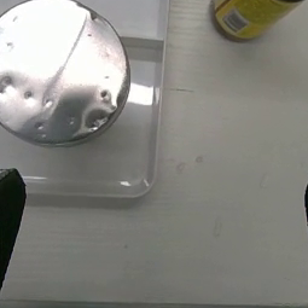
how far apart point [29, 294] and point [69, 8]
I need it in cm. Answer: about 22.6 cm
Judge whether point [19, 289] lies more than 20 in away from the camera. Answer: no
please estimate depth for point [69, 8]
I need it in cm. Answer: about 18.1 cm
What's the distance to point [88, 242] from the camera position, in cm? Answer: about 34.0 cm
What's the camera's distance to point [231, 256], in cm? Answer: about 35.2 cm
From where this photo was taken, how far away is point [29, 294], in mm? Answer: about 339 mm
